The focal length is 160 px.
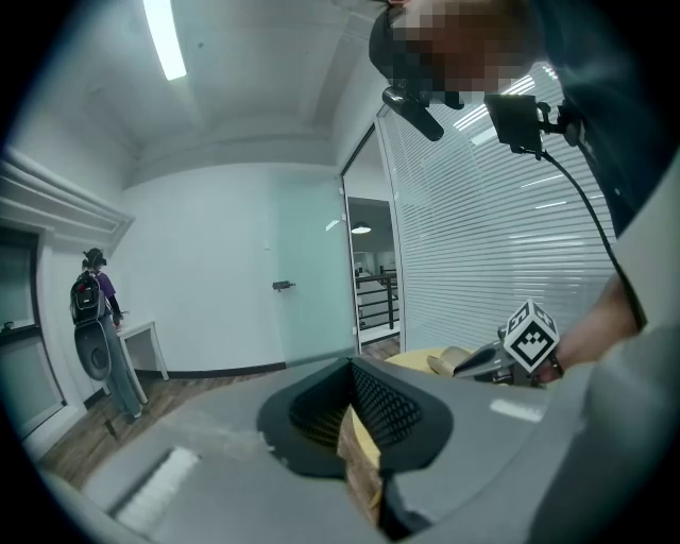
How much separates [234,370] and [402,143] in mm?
2648

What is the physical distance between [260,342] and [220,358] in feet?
1.790

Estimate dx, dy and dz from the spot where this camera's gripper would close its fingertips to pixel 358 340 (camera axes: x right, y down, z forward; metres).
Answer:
(0.174, 0.796, 1.829)

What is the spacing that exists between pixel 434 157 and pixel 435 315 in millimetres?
872

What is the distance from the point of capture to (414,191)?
85.6 centimetres

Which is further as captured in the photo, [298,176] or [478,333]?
[298,176]

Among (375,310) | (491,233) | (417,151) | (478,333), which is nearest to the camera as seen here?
(491,233)

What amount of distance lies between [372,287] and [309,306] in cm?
104.5

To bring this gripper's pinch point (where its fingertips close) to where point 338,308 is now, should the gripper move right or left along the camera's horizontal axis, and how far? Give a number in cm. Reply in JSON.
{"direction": "left", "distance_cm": 7.6}

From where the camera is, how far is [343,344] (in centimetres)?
186.1

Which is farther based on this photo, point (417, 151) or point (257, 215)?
point (257, 215)

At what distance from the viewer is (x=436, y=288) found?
80.9cm

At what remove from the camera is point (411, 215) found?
0.907 metres

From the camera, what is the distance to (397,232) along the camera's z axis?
1.027 m

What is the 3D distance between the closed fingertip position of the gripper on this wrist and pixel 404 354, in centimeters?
66.8

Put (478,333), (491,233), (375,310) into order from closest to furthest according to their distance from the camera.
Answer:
(491,233)
(478,333)
(375,310)

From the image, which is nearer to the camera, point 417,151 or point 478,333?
point 478,333

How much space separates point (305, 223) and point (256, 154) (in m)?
1.150

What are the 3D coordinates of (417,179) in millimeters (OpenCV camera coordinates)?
(432, -565, 822)

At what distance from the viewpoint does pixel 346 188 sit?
6.420 feet

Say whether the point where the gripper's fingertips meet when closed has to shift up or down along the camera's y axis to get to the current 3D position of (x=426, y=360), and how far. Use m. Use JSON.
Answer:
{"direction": "down", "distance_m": 0.292}

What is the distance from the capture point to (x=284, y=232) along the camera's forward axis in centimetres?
164.8

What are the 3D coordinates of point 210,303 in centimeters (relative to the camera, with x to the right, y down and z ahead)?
(-143.1, 31.8, 141.4)

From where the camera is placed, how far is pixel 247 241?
1536 millimetres

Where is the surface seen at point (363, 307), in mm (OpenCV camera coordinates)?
(293, 504, 2336)

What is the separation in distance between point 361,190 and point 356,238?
683mm

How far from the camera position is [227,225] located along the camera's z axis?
1.469 m
